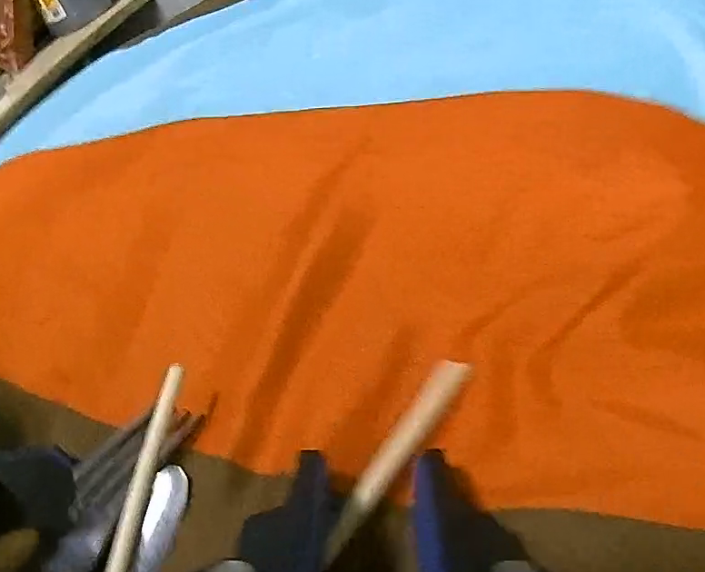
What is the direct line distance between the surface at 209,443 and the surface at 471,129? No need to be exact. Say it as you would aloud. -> Five inches.
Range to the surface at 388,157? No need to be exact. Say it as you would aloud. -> Eight inches.
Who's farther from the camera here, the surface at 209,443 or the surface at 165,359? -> The surface at 165,359.
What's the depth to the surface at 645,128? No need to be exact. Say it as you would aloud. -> Seven inches.
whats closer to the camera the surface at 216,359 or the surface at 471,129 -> The surface at 216,359.
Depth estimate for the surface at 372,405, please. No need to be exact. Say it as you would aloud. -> Five inches.
